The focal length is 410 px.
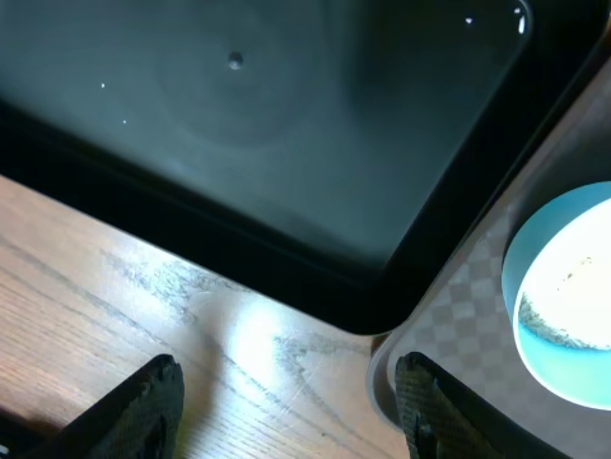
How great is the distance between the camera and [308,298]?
224mm

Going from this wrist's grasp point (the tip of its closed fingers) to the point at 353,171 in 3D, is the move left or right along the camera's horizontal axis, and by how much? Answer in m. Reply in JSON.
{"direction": "right", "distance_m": 0.031}

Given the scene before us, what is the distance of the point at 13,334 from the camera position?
0.27 m

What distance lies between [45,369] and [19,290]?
63mm

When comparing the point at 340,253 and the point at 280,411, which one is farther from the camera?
the point at 280,411

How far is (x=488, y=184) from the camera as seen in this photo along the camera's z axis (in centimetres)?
19.5

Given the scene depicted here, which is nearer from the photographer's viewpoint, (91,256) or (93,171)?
(93,171)

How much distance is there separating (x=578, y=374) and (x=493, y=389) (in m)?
0.06

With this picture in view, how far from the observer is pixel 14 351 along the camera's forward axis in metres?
0.28

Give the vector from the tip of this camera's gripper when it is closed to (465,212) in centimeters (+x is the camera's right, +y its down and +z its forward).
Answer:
(8.3, -4.2, 10.8)

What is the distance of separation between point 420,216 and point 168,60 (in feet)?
0.51

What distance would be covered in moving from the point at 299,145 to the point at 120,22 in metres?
0.11

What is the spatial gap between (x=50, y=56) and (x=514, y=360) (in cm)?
32.1

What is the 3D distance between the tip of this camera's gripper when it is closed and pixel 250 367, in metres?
0.19

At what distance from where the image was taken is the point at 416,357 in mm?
89

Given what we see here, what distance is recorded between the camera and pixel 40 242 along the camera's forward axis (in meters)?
0.25

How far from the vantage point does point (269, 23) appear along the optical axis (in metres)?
0.20

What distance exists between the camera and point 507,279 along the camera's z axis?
0.23 m

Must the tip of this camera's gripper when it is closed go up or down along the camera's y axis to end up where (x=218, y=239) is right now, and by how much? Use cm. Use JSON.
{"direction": "up", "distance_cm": 2.9}

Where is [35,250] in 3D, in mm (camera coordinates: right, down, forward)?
(-170, 13, 250)

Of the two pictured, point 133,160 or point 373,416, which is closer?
point 133,160

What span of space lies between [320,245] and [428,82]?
10.3 cm

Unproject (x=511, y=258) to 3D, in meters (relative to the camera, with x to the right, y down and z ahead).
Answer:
(0.111, 0.016, 0.228)

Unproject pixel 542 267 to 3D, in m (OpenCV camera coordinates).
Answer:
(0.128, 0.020, 0.229)

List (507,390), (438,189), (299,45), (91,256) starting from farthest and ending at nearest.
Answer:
1. (507,390)
2. (91,256)
3. (438,189)
4. (299,45)

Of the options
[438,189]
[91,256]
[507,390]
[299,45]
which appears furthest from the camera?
[507,390]

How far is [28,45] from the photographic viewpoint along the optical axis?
0.21 metres
